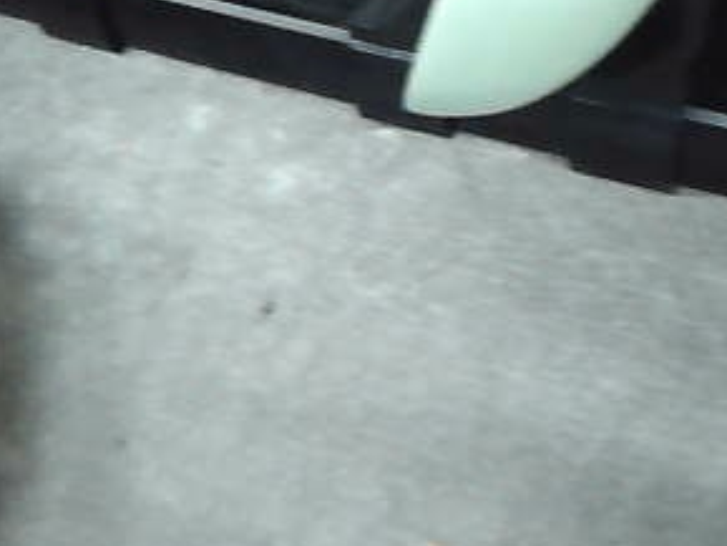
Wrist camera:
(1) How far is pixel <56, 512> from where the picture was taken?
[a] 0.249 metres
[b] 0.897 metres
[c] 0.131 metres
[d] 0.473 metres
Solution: a
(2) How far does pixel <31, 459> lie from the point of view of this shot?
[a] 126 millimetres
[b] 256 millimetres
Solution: b
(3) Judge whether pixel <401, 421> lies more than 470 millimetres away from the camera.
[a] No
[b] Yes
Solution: a
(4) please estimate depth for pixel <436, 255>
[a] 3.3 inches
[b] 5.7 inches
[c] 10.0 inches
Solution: c
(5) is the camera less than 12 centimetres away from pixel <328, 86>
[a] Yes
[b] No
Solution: b
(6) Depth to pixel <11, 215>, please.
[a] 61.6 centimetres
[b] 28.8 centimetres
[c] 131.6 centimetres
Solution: b
